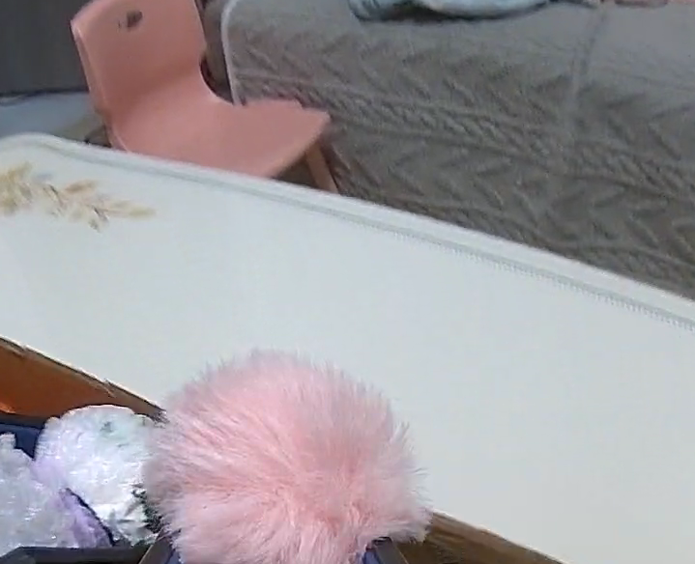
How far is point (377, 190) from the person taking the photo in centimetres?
118.5

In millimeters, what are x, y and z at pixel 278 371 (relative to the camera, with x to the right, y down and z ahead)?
(-14, 18, 141)

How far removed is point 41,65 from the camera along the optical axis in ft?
7.08

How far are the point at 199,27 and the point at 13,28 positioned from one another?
1.31 metres

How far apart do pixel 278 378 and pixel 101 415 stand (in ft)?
0.26

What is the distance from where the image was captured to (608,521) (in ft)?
0.76

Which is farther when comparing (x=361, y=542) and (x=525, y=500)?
(x=525, y=500)

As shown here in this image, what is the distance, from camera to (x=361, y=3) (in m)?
1.06

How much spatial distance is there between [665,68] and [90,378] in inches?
35.97

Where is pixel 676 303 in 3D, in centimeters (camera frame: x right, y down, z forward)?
(16.3, 0.7, 32.9)

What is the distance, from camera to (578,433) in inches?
10.46

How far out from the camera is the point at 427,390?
288 millimetres

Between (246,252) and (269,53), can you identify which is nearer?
(246,252)

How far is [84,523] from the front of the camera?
160mm

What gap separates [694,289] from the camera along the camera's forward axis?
98.9cm

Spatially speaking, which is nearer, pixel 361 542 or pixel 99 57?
pixel 361 542

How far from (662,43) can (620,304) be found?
0.79m
